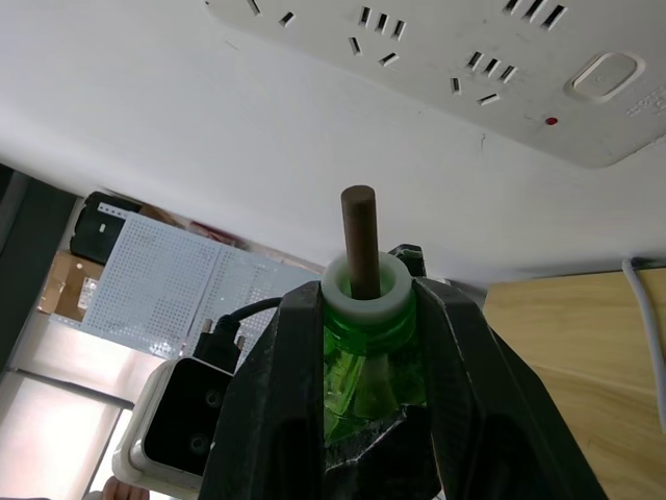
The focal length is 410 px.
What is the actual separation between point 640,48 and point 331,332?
0.12 metres

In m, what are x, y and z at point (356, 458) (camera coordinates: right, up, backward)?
(0.006, -0.049, -0.096)

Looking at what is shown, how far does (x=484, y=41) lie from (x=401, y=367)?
0.11 m

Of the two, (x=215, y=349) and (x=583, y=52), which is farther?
(x=215, y=349)

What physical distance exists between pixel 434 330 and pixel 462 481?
0.03 metres

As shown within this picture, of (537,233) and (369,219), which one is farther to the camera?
(537,233)

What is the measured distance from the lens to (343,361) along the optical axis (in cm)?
9.7

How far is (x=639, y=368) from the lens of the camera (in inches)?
12.42

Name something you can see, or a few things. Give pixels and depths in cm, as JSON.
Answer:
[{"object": "brown wick", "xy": [359, 240], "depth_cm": 8.5}]

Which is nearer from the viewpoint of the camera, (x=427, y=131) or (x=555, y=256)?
(x=427, y=131)

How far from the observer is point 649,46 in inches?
4.45

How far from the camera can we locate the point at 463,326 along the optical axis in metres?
0.07

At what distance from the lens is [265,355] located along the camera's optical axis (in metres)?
0.07

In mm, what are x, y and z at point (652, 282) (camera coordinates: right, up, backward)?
(268, -27, -332)

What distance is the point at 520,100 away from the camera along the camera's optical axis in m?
0.15

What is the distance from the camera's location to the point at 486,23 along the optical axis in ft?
0.40

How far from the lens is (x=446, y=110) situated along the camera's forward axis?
6.66 inches

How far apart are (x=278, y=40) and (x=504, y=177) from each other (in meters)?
0.21
